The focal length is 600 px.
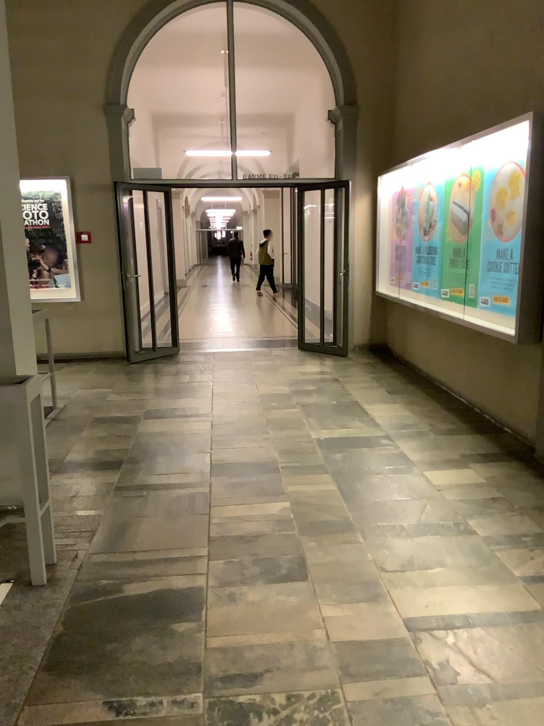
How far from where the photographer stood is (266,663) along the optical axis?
2100 millimetres

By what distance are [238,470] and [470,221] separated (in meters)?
2.73

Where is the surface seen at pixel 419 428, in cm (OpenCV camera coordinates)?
(115, 56, 462)

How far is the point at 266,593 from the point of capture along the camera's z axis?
2510 mm

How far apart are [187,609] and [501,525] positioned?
5.44ft

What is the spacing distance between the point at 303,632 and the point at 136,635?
63cm

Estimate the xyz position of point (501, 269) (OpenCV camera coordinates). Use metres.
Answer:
(1.71, -0.63, 4.44)

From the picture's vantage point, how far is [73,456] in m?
4.11

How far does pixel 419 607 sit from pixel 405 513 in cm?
84

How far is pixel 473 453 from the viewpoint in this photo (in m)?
4.08

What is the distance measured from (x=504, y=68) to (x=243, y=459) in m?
3.30

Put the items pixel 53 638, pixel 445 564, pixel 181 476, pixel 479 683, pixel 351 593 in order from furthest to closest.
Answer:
pixel 181 476 → pixel 445 564 → pixel 351 593 → pixel 53 638 → pixel 479 683

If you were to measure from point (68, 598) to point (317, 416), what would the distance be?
2.79 m

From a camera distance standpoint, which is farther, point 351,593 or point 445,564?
point 445,564

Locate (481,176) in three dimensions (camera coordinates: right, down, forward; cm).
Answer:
(160, -136, 455)

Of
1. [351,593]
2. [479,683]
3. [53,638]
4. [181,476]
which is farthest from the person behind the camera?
[181,476]

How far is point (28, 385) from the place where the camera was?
2670 mm

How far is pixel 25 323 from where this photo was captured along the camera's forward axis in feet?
10.8

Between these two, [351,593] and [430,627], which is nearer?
[430,627]

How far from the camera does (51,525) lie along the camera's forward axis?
312 centimetres

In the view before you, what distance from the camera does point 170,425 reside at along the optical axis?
4766 millimetres

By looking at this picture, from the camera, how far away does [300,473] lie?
12.4ft

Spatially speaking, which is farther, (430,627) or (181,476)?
(181,476)
